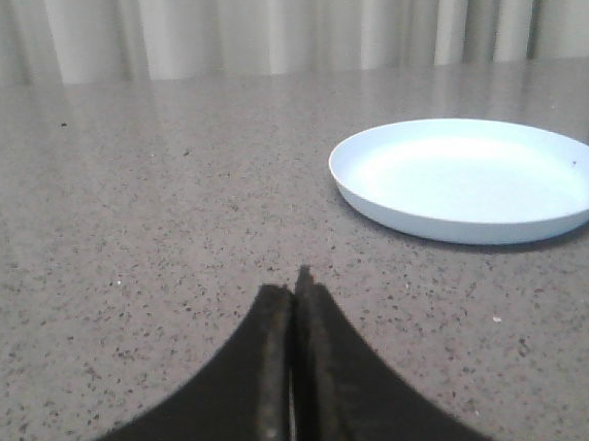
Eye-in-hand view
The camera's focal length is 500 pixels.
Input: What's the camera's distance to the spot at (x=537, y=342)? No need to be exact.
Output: That's 9 inches.
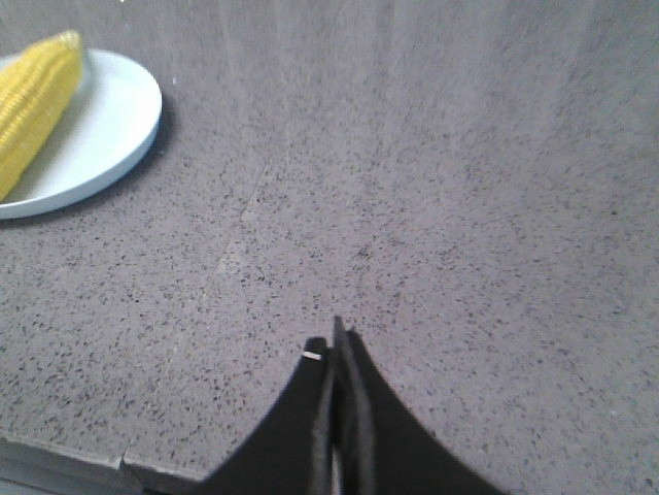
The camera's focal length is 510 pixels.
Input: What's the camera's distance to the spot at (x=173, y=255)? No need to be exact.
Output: That's 12 inches.
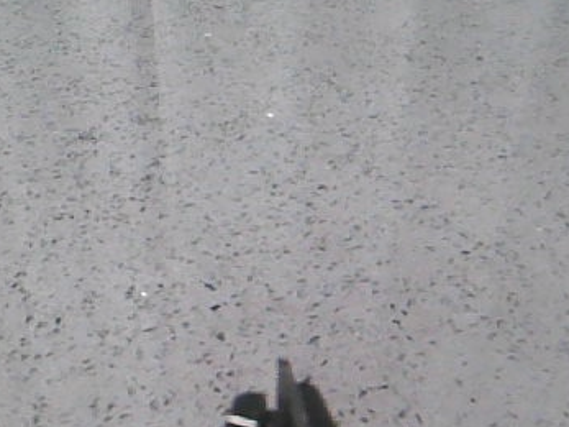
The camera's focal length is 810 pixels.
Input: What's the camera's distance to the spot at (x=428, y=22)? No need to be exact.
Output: That's 15 inches.
